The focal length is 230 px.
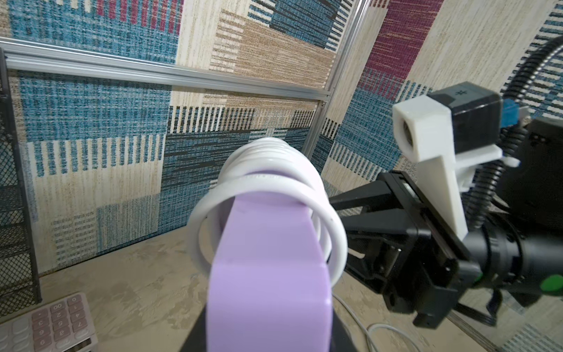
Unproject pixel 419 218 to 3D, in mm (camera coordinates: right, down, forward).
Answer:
(99, 28, 178)

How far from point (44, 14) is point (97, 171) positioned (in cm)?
23.2

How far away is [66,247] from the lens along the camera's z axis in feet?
1.378

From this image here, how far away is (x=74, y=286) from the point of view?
1.377 ft

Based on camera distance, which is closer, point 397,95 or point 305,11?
point 305,11

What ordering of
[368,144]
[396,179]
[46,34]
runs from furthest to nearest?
[368,144]
[46,34]
[396,179]

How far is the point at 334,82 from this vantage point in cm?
80.0

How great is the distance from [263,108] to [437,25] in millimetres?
501

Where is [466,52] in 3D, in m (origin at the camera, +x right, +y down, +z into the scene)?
(0.458, -0.288, 0.589)

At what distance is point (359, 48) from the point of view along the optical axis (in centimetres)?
75.2

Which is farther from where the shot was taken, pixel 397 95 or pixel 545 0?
pixel 397 95

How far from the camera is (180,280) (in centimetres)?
49.9

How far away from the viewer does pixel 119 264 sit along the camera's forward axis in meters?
0.479

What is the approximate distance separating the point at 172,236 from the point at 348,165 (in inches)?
23.66

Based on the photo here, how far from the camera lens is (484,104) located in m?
0.137

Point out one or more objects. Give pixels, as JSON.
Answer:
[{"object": "power strip", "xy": [267, 281]}]

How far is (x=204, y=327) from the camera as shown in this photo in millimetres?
78

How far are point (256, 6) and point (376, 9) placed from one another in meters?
0.436
